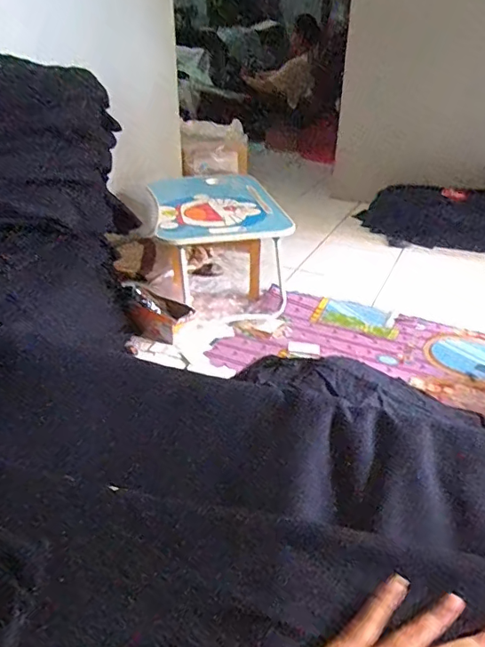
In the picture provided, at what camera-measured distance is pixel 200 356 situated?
4.286ft

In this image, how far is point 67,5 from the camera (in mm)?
1125

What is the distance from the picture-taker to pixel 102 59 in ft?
4.49

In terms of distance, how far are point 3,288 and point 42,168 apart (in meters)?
0.29

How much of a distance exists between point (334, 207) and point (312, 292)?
1017 millimetres

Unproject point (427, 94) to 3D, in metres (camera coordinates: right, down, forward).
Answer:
(0.924, -1.141, 2.491)

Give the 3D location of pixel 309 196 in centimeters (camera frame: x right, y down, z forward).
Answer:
(35.7, -67.4, 266.1)

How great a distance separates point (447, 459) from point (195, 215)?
1167 mm

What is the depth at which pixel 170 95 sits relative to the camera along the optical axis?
1.83 metres

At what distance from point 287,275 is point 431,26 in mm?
1485

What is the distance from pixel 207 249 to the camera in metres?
1.81

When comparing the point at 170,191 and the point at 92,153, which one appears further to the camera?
the point at 170,191

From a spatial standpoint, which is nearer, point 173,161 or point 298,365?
point 298,365

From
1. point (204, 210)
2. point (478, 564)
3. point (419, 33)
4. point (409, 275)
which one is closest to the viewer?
point (478, 564)

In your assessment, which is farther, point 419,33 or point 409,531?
point 419,33

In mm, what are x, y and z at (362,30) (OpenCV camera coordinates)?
(535, -1302, 2221)

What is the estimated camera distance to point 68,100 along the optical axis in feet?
3.49

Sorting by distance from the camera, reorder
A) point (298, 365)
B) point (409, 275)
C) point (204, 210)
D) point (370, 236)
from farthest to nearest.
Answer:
point (370, 236)
point (409, 275)
point (204, 210)
point (298, 365)

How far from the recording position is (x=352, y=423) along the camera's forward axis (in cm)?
52.6

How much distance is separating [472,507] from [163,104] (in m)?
1.74

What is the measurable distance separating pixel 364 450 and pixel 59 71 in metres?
0.98

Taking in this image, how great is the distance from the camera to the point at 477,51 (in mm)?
2354

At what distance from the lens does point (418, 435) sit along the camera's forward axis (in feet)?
1.71
